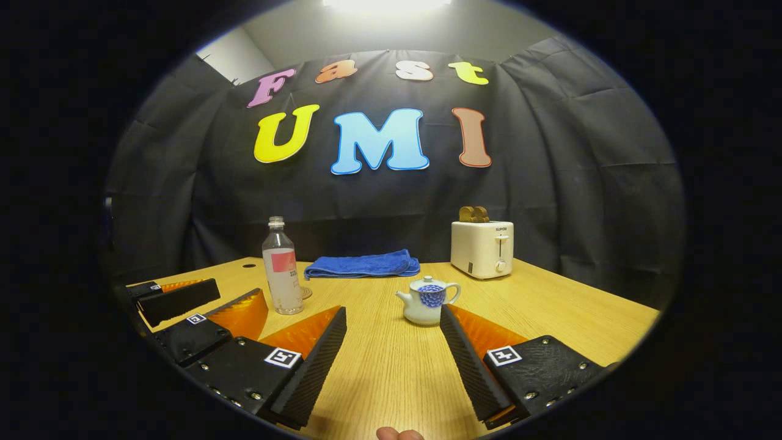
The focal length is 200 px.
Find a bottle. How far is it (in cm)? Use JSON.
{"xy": [278, 245], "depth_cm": 29.9}
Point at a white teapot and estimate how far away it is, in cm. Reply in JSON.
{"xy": [424, 300], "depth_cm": 27.5}
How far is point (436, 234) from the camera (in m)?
0.683
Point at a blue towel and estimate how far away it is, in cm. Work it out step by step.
Pixel: (387, 264)
Endpoints: (308, 266), (419, 262)
Size in the image = sqrt((419 - 308)^2 + (266 - 262)^2) = 111 px
Real size: about 34.8 cm
Depth = focal length * real size / size in the image = 200 * 34.8 / 111 = 62.7 cm
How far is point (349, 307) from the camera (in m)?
0.350
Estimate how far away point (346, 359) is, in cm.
19.0
